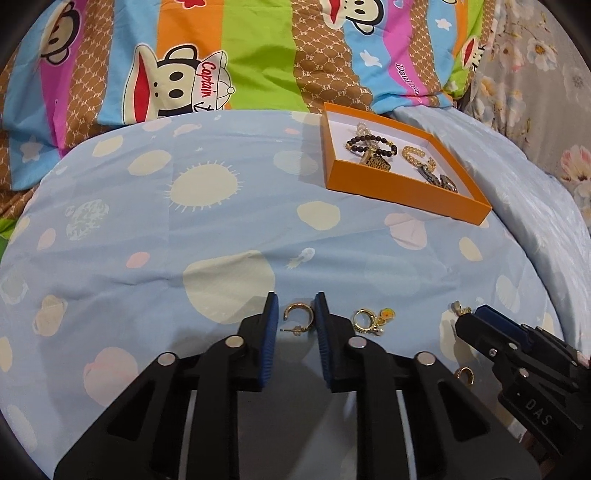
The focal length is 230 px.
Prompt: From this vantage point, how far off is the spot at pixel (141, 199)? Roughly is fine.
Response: Around 16cm.

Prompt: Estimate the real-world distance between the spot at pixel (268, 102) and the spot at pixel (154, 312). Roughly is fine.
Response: Somewhere around 40cm.

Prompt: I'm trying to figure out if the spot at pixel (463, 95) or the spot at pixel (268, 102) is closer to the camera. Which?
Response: The spot at pixel (268, 102) is closer to the camera.

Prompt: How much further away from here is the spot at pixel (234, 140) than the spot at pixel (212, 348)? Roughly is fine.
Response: 17cm farther.

